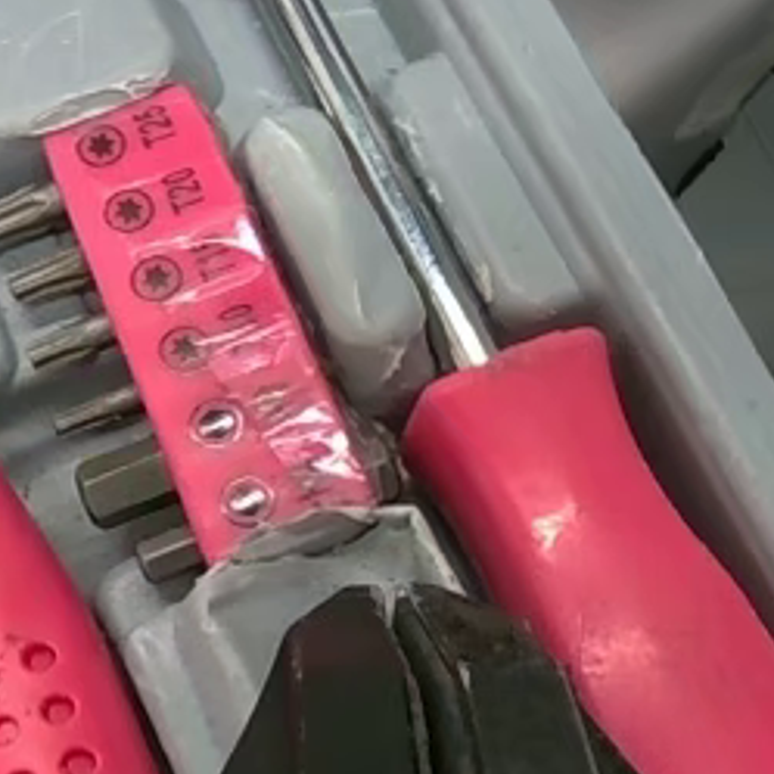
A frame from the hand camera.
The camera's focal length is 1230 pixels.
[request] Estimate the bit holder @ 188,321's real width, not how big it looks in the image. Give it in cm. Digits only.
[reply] 1.5
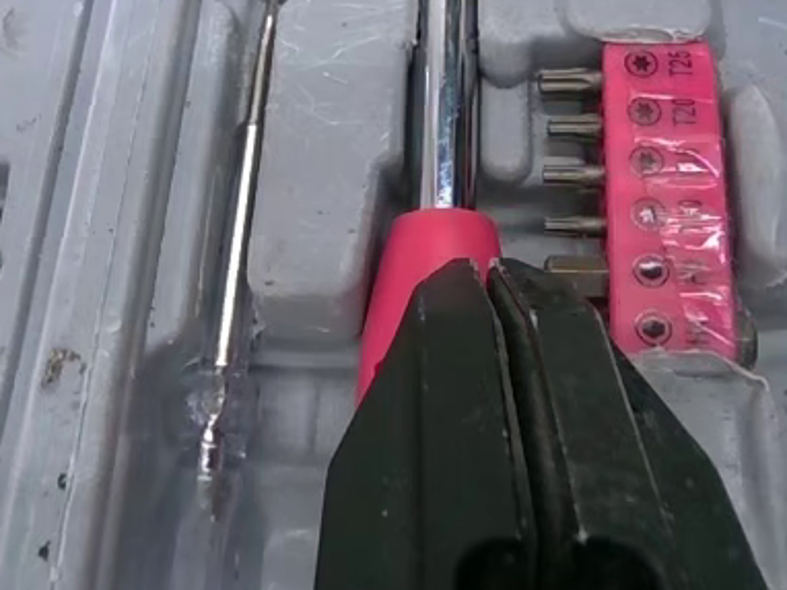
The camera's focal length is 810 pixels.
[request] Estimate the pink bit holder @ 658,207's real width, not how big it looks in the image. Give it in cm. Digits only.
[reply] 1.7
